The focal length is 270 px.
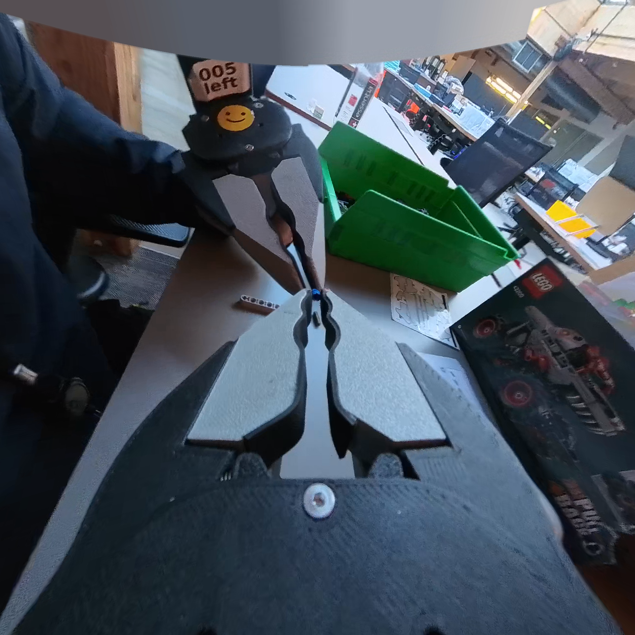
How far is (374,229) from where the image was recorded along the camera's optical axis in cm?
33.5

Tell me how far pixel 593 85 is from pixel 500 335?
807.0cm

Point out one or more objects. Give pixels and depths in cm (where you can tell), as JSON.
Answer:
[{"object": "similar label", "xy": [220, 80], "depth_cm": 17.8}, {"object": "water bottle", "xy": [360, 99]}, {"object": "yellow smiley sticker", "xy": [235, 117], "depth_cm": 19.0}]

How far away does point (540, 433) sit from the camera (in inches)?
10.66

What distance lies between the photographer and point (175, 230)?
0.393 m

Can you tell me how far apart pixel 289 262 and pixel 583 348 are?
0.293 m

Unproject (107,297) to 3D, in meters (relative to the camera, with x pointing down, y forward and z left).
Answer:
(-0.073, 0.973, 0.766)

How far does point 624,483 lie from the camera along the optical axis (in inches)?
8.48

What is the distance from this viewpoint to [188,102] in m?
2.199

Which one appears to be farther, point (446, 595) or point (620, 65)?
point (620, 65)

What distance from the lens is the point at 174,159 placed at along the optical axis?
0.876 ft

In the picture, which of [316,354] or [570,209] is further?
[570,209]

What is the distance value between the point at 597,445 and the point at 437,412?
28.1cm

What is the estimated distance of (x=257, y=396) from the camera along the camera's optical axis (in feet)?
0.246

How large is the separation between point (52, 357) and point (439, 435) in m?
0.267

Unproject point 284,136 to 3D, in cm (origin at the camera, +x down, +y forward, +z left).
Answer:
(-12.7, 18.7, 2.3)

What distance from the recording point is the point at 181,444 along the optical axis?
6.3cm

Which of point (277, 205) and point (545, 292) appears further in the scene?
point (545, 292)
